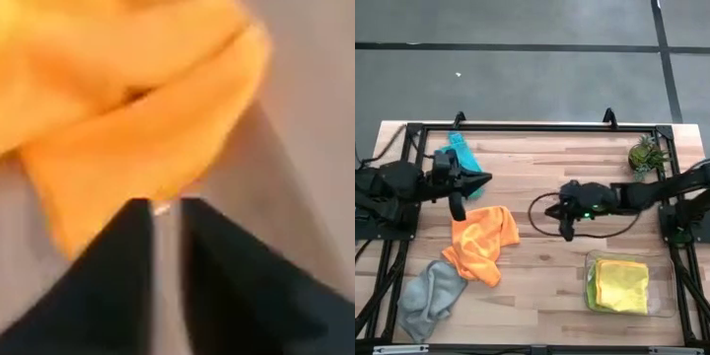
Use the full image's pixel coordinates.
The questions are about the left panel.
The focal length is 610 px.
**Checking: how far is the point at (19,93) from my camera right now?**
Approx. 30.4cm.

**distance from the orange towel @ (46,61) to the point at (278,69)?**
Approx. 11.6cm.

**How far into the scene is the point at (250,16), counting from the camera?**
Approx. 29.9cm.

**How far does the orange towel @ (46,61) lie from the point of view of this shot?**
Approx. 30.4cm.

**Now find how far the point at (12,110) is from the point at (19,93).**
Approx. 1.0cm.

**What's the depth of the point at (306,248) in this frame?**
Approx. 25.7cm.

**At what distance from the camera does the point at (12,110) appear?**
Approx. 30.1cm.

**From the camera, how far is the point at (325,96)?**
Approx. 29.1cm.

